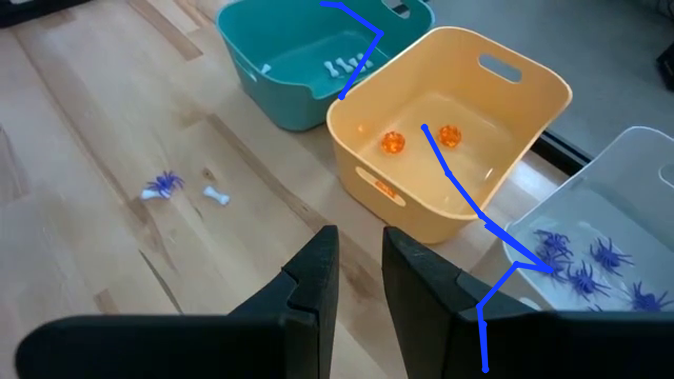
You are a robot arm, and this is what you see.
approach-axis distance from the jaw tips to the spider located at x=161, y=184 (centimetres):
20
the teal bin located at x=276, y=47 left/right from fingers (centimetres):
8 left
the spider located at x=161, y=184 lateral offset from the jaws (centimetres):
17 left
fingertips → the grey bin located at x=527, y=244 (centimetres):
25
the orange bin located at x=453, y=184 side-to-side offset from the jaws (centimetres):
10 right
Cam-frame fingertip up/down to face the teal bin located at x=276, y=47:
up
